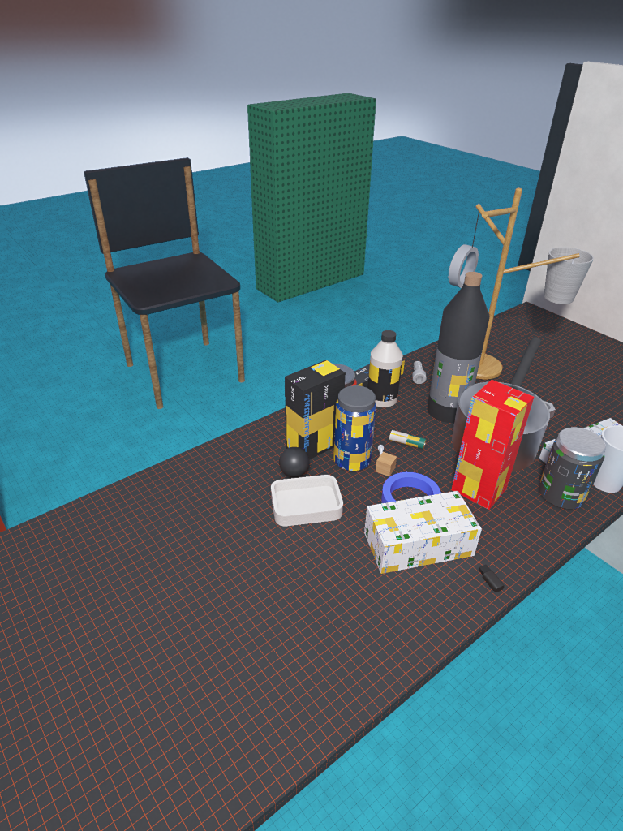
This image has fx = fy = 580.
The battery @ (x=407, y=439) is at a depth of 114.8 cm.
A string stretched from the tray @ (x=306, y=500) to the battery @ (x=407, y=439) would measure 25.4 cm.
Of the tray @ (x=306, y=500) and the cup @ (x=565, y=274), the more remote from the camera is the cup.
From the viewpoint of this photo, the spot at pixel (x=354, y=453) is 106.4 cm away.
